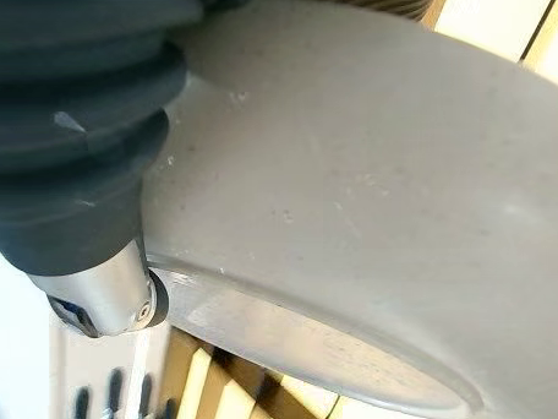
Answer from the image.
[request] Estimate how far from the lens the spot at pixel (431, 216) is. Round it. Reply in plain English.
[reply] Relative to the camera, the spot at pixel (431, 216) sits at a depth of 0.09 meters.
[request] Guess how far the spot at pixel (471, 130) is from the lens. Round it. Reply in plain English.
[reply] The z-distance from the camera to the spot at pixel (471, 130) is 0.09 meters.
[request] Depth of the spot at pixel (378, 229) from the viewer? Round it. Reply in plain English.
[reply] In camera coordinates, the spot at pixel (378, 229) has a depth of 0.10 meters.
